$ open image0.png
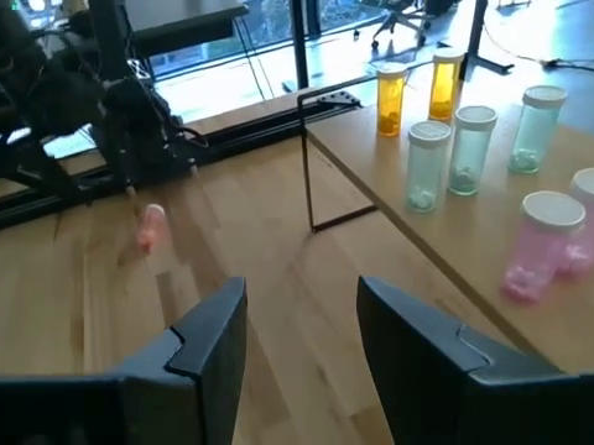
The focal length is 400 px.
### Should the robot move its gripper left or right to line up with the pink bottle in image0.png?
right

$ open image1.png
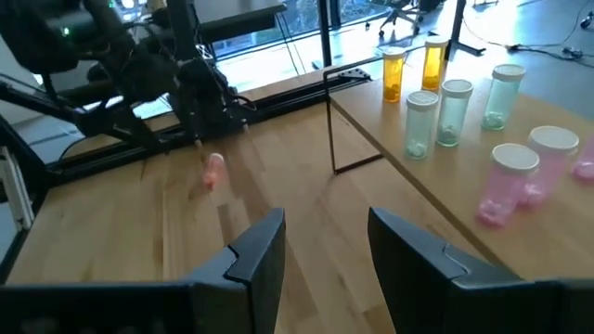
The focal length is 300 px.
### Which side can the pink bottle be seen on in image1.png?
right

